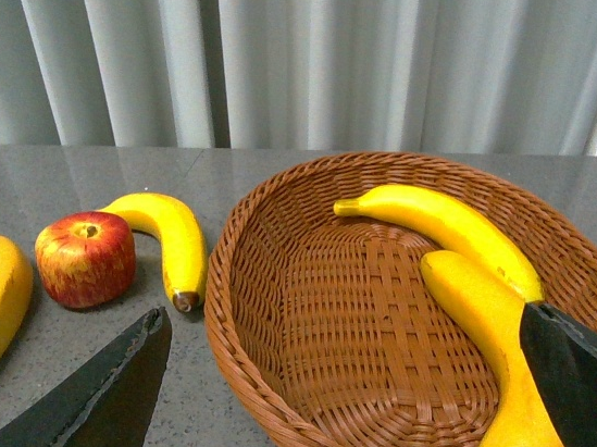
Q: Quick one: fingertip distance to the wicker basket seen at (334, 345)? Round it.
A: 8in
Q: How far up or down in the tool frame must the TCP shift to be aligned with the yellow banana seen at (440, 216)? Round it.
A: 5in down
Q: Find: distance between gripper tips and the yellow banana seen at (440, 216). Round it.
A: 12in
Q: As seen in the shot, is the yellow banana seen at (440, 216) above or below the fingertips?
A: above
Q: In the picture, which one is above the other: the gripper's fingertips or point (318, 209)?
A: point (318, 209)
